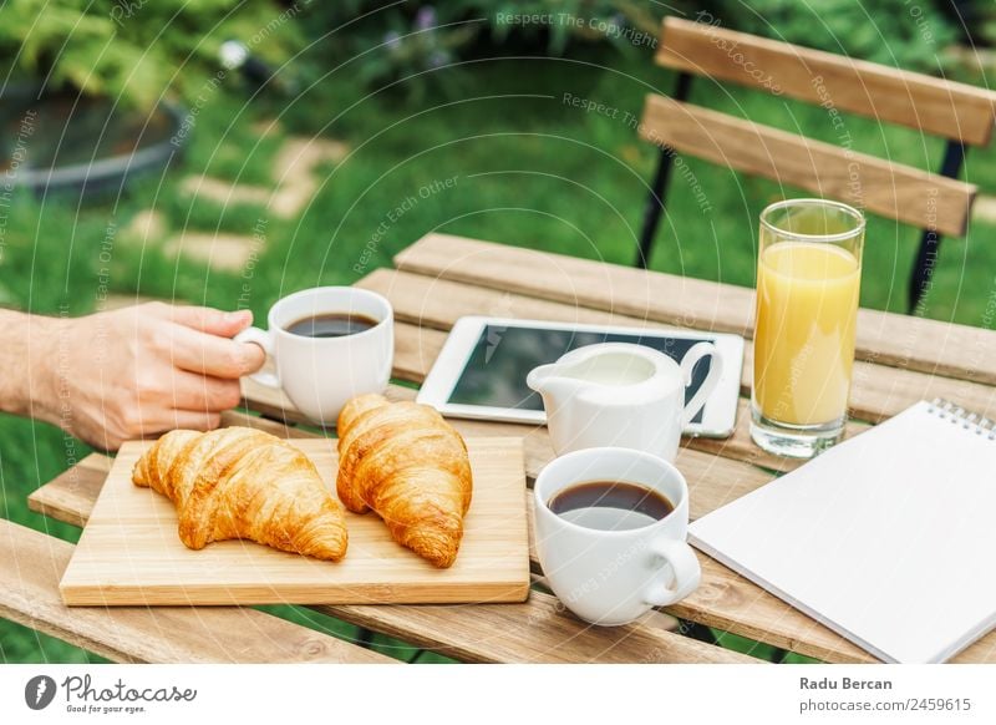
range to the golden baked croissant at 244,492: 36 in
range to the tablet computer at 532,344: 45 in
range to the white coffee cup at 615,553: 33 in
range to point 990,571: 35 in
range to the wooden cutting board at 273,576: 36 in
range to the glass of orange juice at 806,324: 39 in
